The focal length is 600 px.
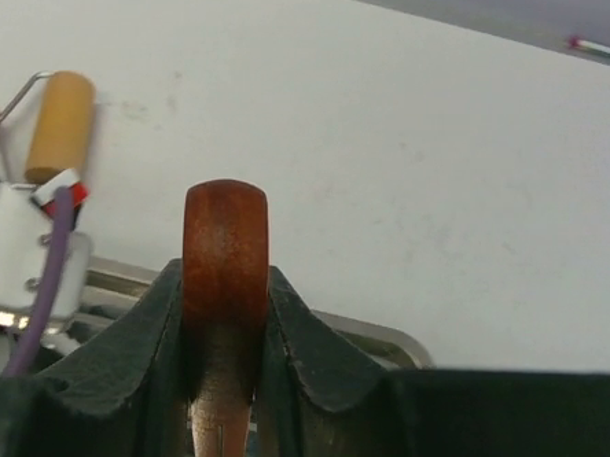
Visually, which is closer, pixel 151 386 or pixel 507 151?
pixel 151 386

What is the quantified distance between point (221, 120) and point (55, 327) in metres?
0.295

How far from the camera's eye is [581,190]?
0.550m

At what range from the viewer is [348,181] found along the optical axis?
0.505 metres

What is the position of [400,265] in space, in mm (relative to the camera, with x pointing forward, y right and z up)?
(479, 73, -28)

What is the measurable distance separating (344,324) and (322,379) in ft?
1.204

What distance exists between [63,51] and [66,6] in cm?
5.8

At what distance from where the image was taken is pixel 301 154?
508 millimetres

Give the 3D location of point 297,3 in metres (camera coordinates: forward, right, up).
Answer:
(0.593, -0.008, 0.227)

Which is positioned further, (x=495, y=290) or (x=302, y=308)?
(x=495, y=290)

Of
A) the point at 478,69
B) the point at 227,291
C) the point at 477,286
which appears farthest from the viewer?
the point at 478,69

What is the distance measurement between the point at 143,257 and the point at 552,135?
1.274 ft

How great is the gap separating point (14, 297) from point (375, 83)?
1.349 ft

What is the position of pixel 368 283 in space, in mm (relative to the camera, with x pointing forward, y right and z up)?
(467, 47, -41)

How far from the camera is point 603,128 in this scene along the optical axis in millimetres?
589

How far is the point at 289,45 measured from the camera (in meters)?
0.564

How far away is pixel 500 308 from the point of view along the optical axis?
0.480m

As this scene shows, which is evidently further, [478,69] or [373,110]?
[478,69]

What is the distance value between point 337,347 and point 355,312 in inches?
14.35

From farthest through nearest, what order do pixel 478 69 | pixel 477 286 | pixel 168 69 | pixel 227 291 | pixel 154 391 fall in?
pixel 478 69 → pixel 168 69 → pixel 477 286 → pixel 227 291 → pixel 154 391

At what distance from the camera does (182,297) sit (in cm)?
11.1

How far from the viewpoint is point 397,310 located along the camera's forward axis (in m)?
0.460

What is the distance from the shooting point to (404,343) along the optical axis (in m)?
0.443
